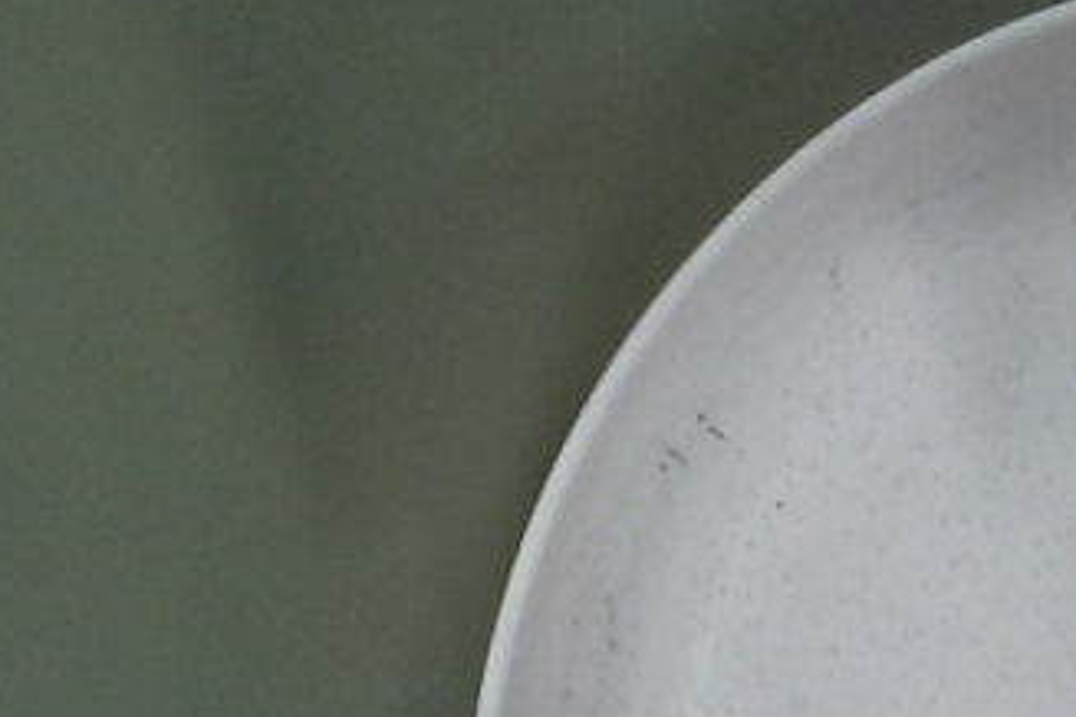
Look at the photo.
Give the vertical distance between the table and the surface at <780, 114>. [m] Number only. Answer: 0.000
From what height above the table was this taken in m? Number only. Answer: 0.215
